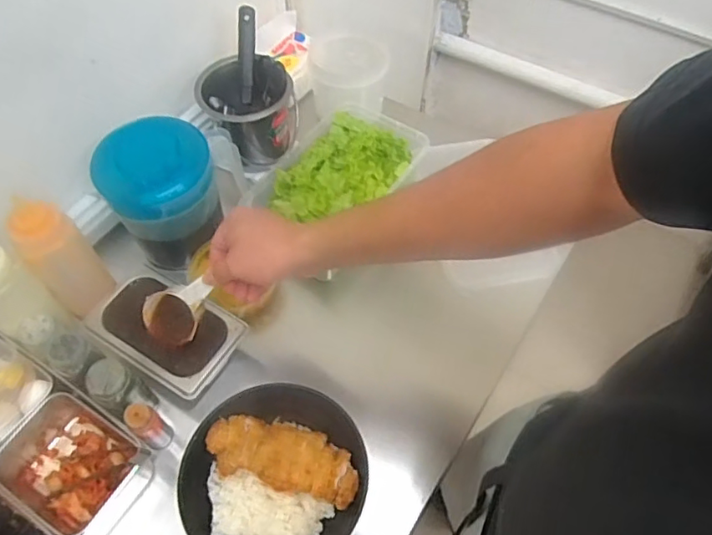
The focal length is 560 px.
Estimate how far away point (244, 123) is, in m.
0.76
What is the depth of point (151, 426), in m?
0.59
